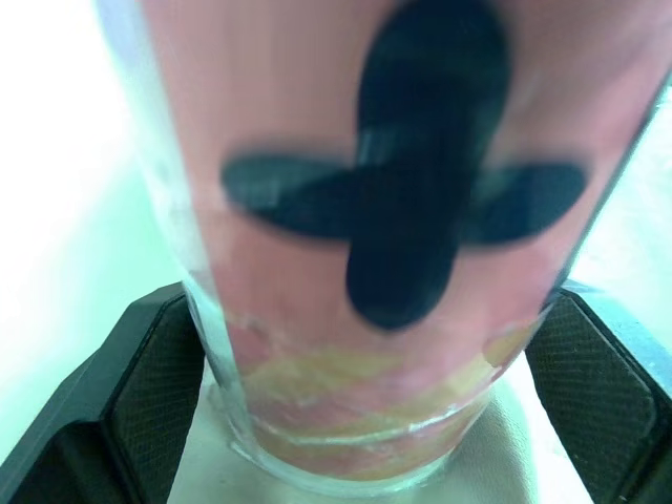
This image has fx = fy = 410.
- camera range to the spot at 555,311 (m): 0.074
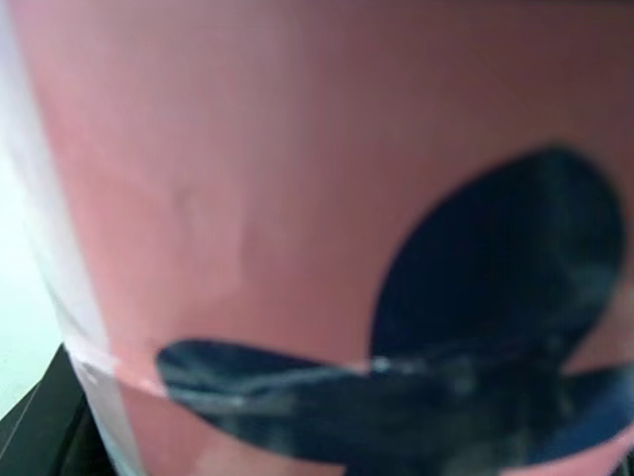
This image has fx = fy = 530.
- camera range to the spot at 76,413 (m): 0.061
